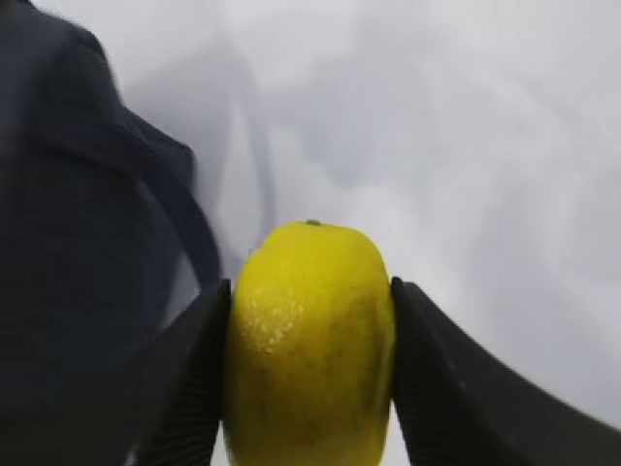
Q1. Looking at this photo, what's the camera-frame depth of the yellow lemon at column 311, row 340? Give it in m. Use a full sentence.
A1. The distance from the camera to the yellow lemon at column 311, row 340 is 0.097 m.

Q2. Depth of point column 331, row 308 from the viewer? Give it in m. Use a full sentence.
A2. The distance between the lens and point column 331, row 308 is 0.100 m.

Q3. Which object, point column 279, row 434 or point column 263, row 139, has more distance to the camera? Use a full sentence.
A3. When point column 279, row 434 and point column 263, row 139 are compared by camera distance, the farther is point column 263, row 139.

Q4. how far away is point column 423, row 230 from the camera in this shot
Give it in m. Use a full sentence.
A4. From the viewpoint of this photo, point column 423, row 230 is 0.319 m away.

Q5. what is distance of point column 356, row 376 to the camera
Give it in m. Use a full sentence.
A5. From where the picture was taken, point column 356, row 376 is about 0.099 m away.

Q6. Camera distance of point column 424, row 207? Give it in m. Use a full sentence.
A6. By my estimate, point column 424, row 207 is 0.323 m from the camera.

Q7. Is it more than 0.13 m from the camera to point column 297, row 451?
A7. no

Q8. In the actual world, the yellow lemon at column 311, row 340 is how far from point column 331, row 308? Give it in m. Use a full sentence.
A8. distance from the yellow lemon at column 311, row 340 to point column 331, row 308 is roughly 0.008 m

